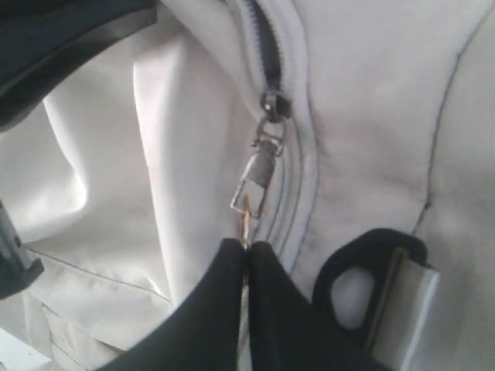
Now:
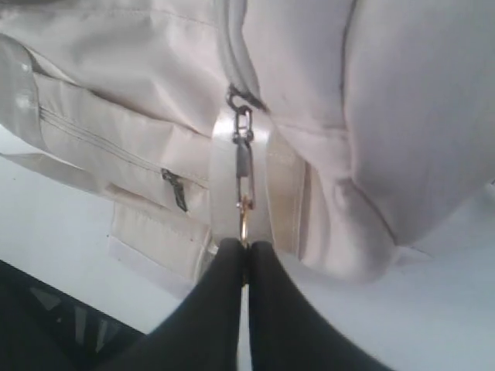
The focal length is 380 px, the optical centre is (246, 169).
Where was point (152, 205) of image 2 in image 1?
out of view
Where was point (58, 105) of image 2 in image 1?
[73, 347]
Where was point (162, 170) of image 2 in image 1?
out of view
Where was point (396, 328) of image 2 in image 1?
out of view
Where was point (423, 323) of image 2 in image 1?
out of view
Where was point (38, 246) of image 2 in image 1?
out of view
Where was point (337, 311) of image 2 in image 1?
out of view
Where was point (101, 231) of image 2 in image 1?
out of view
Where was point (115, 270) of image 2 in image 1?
out of view
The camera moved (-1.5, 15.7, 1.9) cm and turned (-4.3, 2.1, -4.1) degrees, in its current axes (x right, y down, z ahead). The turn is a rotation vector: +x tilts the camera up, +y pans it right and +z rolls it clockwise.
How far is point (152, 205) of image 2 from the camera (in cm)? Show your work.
In image 1: out of view, so can't triangulate
Estimated depth ~ 34.0 cm
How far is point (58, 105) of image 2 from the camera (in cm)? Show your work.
In image 1: (73, 347)
Lens distortion: small
With the camera's turn undone = (73, 347) rotated by (4.3, -2.1, 4.1) degrees = (50, 303)
Disparity in y = 303 - 105 = 198 px
Pixels from centre = 303 - 169 = 134 px
Depth = (focal length * move down - pixels from centre * move ahead) / disparity = (380 * 15.7 - 134 * 1.9) / 198 = (5966 - 254.6) / 198 = 5711.4 / 198 = 28.8 cm
